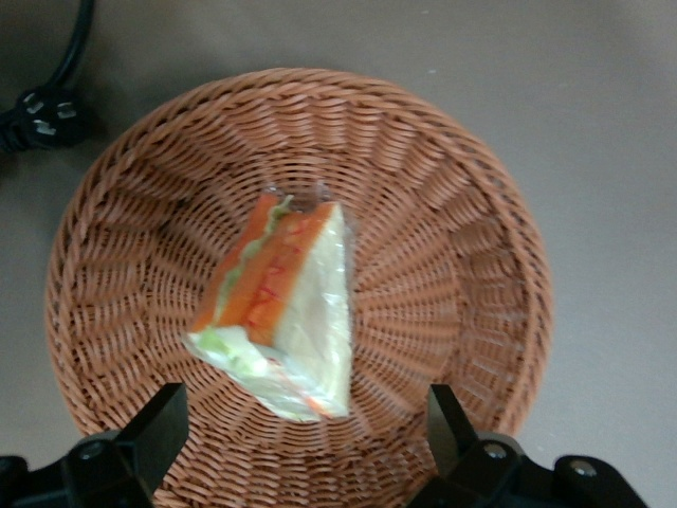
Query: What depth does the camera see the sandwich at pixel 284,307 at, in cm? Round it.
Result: roughly 16 cm
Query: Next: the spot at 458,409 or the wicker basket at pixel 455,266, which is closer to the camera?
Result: the spot at 458,409
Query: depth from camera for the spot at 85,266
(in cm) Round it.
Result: roughly 24 cm
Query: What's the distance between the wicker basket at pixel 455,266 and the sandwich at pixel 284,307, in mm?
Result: roughly 148 mm
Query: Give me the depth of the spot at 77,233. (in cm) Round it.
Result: roughly 22 cm
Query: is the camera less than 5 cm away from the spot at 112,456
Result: no
